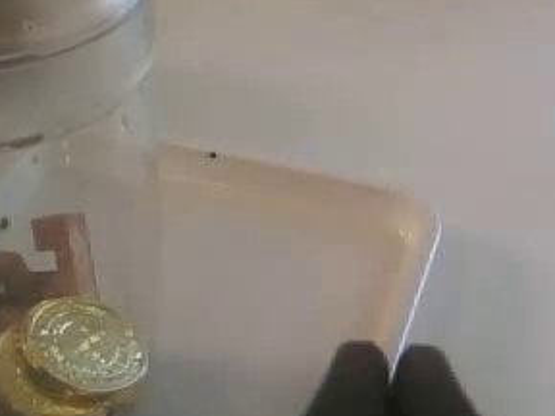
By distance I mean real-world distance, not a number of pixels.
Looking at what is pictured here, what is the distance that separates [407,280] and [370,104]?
0.441 ft

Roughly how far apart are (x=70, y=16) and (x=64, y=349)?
0.09 meters

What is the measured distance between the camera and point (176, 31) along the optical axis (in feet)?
1.74

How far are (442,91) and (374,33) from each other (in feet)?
0.23

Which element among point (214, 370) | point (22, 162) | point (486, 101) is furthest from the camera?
point (486, 101)

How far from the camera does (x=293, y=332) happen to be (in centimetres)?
34.5

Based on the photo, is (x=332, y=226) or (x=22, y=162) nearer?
(x=22, y=162)

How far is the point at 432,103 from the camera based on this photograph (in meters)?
0.48

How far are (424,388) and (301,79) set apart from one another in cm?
39.6

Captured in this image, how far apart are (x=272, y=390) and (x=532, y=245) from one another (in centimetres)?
13.2

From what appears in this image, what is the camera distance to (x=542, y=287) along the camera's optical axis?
0.36m

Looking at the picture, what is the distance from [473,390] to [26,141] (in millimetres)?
182

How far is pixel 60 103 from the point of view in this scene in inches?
8.14

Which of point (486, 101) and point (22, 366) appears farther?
point (486, 101)

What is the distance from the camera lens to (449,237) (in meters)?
0.39

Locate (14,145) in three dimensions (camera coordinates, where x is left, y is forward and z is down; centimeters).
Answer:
(5.5, 20.7, -1.3)

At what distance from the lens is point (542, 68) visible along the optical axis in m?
0.51

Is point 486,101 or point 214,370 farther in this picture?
point 486,101

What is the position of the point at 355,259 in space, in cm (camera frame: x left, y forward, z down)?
(-3.1, 37.7, 2.0)

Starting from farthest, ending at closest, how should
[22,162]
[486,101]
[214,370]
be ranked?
[486,101] > [214,370] > [22,162]

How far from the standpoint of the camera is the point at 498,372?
32.9cm

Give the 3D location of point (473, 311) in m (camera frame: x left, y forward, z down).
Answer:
(-0.074, 0.354, 0.039)

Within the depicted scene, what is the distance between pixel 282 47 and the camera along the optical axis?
20.41 inches
